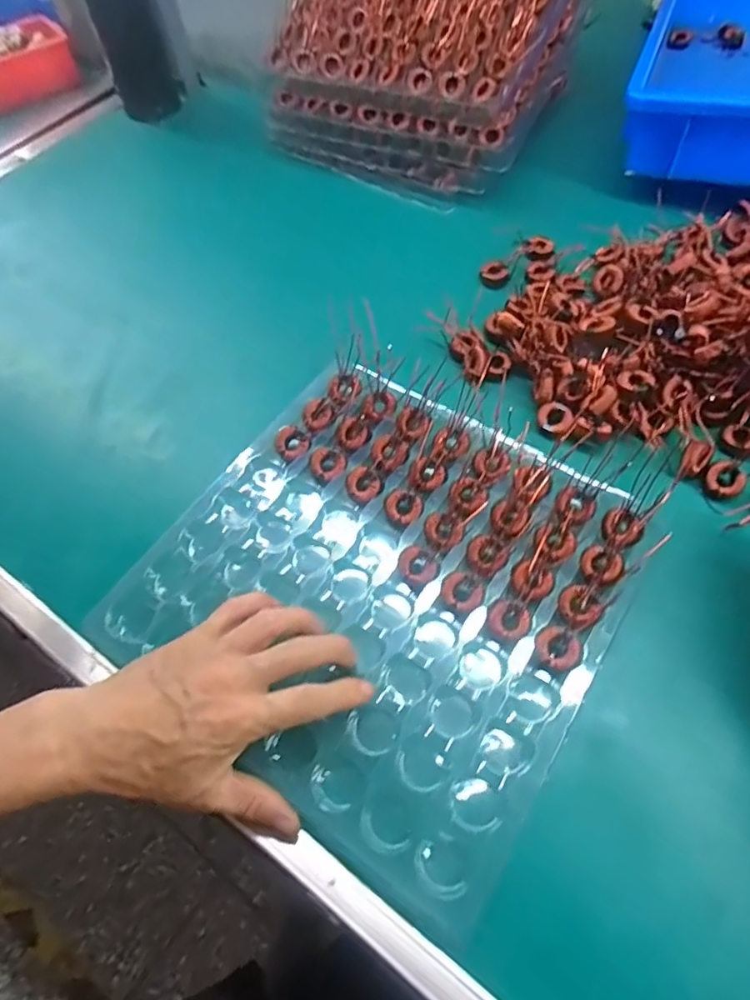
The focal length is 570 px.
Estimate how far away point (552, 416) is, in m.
0.45
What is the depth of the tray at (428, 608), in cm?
38.1
